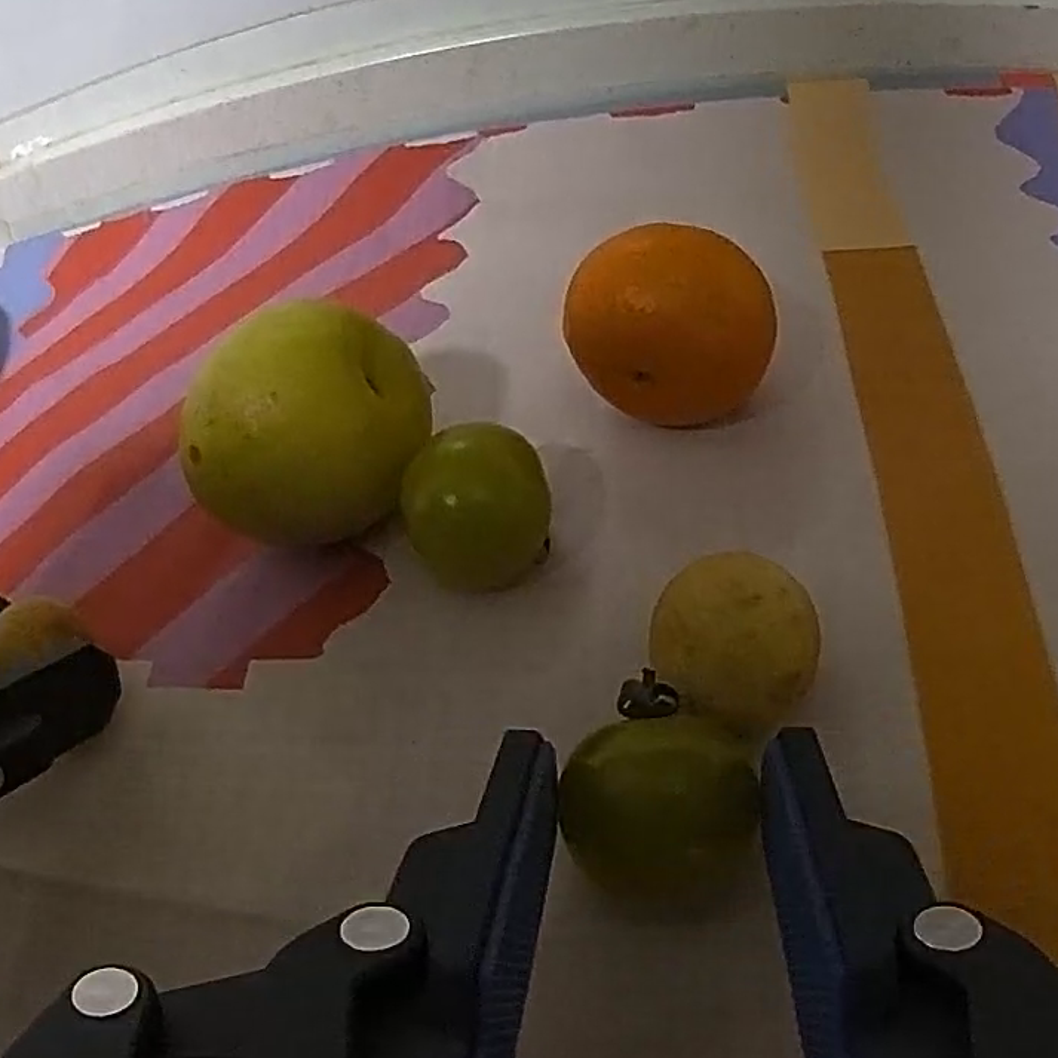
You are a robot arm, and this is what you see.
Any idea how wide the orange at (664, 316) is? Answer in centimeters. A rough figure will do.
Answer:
~4 centimeters
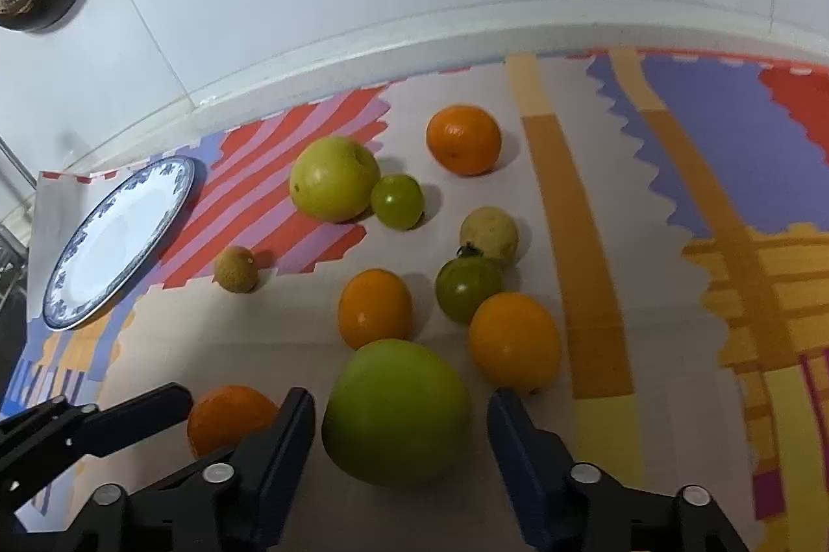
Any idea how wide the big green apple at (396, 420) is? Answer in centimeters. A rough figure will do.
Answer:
~4 centimeters
